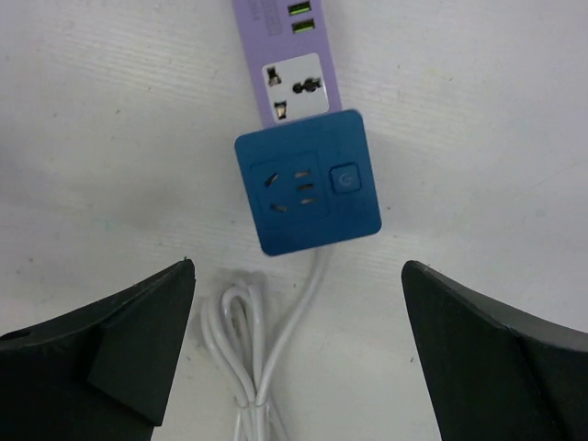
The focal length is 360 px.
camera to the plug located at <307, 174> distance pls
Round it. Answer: ~8 inches
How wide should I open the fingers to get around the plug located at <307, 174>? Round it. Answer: ~3 inches
